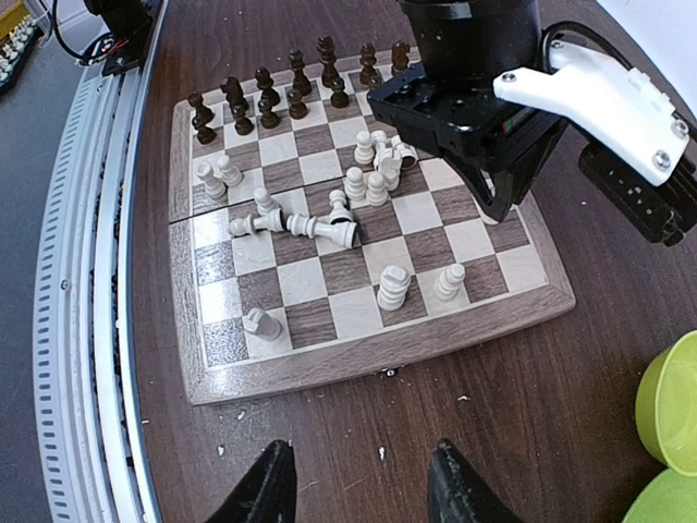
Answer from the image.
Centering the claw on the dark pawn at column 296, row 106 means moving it 5 centimeters left and 9 centimeters up.
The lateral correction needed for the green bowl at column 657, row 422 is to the right.
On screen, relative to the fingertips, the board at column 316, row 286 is higher.
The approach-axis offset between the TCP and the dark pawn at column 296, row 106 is 26 centimeters.
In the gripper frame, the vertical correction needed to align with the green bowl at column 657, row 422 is 9 centimeters down.
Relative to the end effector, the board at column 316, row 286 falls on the left.
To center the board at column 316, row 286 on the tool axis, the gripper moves 3 centimeters left and 3 centimeters down.
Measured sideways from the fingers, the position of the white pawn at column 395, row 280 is 2 centimeters right.
